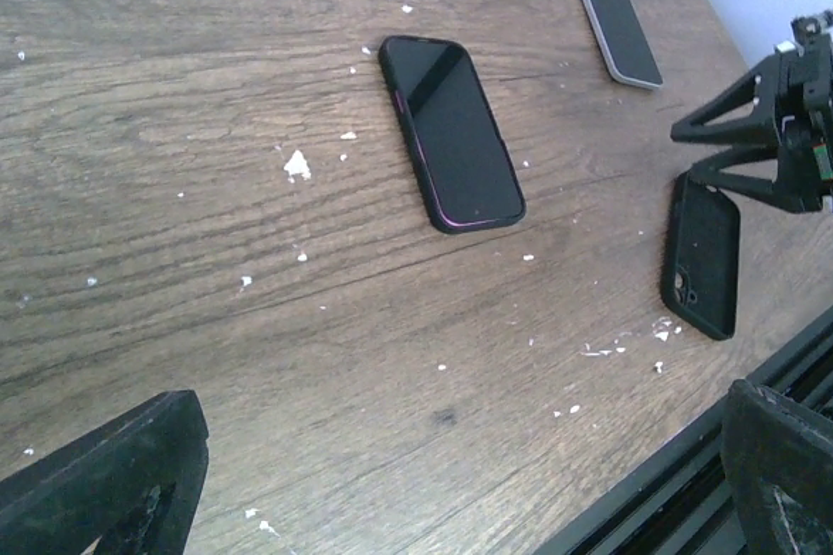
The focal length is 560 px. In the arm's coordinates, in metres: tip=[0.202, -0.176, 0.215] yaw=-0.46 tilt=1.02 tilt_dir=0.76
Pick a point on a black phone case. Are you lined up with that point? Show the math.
Black phone case: at (423, 179)
Going straight down, the gripper lands at: (247, 480)
Offset right in the picture ≈ 0.078 m
Offset up in the picture ≈ 0.179 m
Picture right, in the arm's axes = (cos(yaw), sin(yaw)) = (cos(-0.46), sin(-0.46)) = (0.896, -0.444)
Picture up, in the arm's axes = (-sin(yaw), cos(yaw)) = (0.444, 0.896)
Move = offset right · picture right + offset up · picture up = 0.078 · (0.896, -0.444) + 0.179 · (0.444, 0.896) = (0.149, 0.126) m
Goal = tip + move = (0.202, -0.176) + (0.149, 0.126) = (0.351, -0.050) m
Distance to move = √(0.149² + 0.126²) = 0.195 m
Lined up (within 0.02 m)? 0.195 ≥ 0.02, so no
